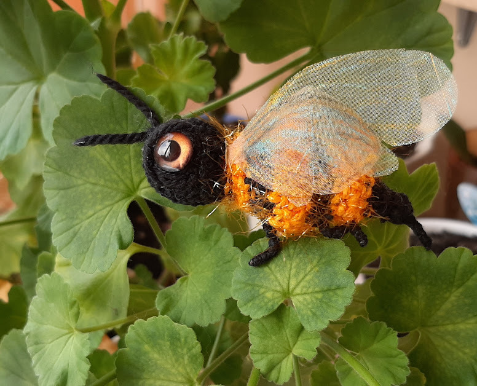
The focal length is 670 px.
Seen from the camera, the sheer fabric wing at 385,91 lies at a depth of 6.9 inches.
The translucent wing at 343,121 is at a depth of 6.7 inches.
Of the spot at pixel 281,29 and the crocheted bee, the one sitting further away is the spot at pixel 281,29.
The depth at the orange eye ring is 6.8 inches.
The distance separating the sheer fabric wing at 385,91 and the translucent wing at 343,121 is roughly 0.6 inches.
